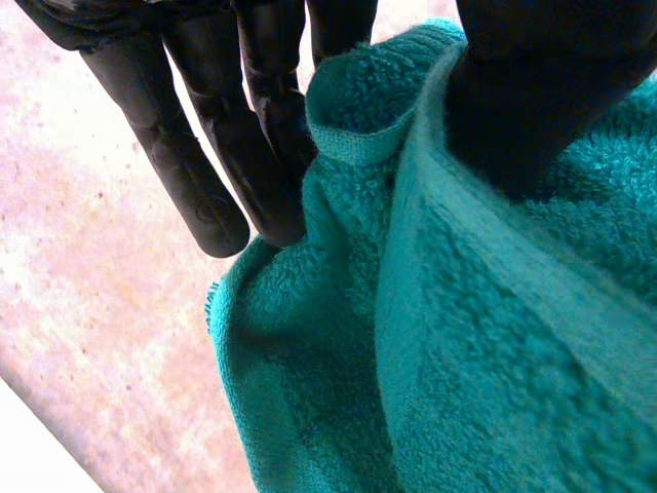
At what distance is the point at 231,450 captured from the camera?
0.642 metres

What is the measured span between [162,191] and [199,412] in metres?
0.372

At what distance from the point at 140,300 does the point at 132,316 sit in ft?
0.094

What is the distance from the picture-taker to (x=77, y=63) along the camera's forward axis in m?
0.700

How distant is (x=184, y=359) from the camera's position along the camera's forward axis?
0.656 m

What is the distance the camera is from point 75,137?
0.679 metres

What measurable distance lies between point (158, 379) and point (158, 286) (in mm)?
151

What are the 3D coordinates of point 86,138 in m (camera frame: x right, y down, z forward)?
(-0.415, -0.191, 0.684)

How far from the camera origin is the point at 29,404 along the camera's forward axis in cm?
63.1

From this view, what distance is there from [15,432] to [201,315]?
320 mm

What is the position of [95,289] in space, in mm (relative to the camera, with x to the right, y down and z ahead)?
(-384, 65, 659)

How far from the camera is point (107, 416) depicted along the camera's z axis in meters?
0.634

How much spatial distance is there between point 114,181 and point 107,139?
0.076 meters

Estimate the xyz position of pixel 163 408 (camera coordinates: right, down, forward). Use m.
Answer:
(-0.266, 0.254, 0.643)

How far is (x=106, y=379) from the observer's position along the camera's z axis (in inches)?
25.26

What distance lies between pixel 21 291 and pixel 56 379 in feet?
0.511

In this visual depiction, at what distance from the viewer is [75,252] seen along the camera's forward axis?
66.4 cm

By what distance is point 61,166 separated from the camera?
0.674m
